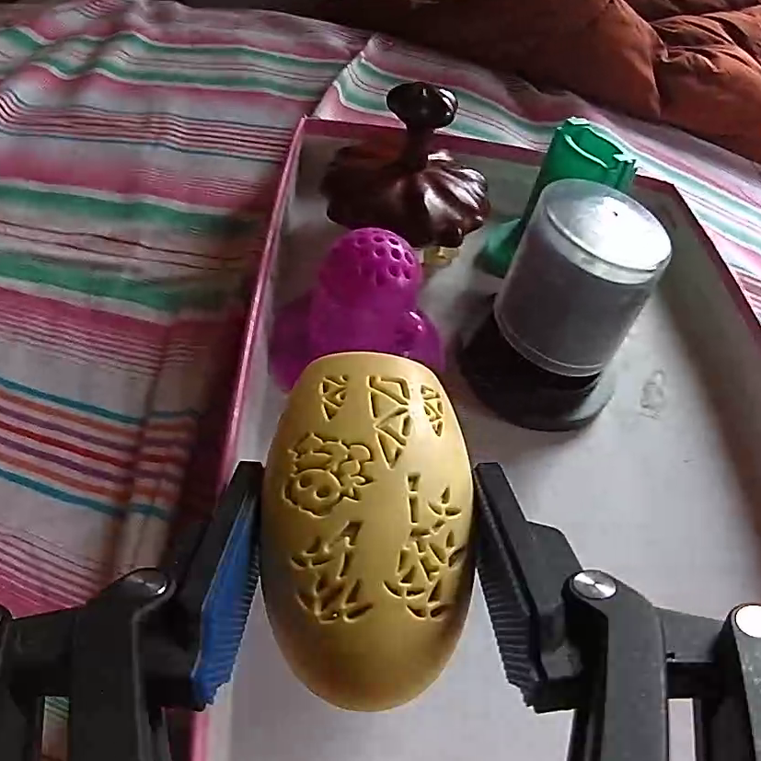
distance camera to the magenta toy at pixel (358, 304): 15.6 cm
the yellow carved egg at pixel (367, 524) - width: 3.8 cm
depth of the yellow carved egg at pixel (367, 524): 9.0 cm
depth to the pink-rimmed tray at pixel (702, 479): 16.7 cm
